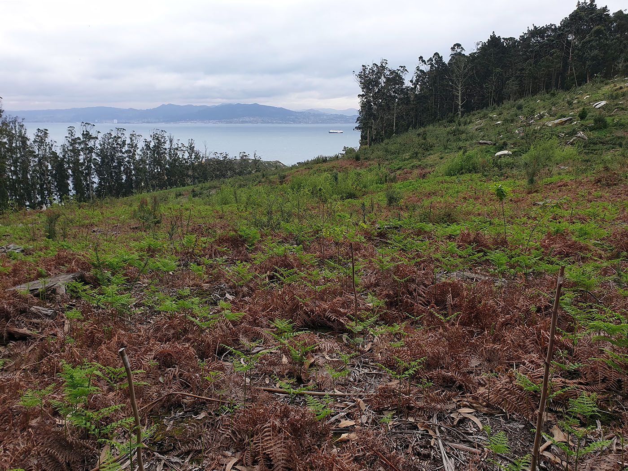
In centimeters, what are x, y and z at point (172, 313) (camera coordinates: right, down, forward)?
(-151, 83, 373)

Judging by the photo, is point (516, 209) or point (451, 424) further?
point (516, 209)

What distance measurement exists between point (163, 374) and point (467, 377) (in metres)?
2.44

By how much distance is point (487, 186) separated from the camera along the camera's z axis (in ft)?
41.8

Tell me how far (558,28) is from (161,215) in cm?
5706

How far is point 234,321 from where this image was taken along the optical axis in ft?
12.1

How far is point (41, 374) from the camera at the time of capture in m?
2.88

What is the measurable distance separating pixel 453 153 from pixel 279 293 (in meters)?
23.6

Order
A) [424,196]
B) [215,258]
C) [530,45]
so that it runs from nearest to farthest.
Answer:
[215,258], [424,196], [530,45]

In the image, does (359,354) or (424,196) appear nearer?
(359,354)

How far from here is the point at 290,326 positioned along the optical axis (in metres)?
3.29

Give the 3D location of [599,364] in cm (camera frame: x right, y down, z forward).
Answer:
(213, 96, 259)

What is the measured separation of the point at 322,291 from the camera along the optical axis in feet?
13.7

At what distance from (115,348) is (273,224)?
5065 mm

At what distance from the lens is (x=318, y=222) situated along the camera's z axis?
7754mm

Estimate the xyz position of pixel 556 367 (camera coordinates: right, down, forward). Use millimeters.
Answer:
(1907, 1035, 2736)

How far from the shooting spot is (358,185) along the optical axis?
15328mm

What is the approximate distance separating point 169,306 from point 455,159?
58.0 feet

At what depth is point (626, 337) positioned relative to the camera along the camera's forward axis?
2.59 m

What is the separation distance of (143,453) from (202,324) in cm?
117

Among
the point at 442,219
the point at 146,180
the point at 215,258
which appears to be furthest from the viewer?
the point at 146,180

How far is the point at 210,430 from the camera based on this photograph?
2332 mm
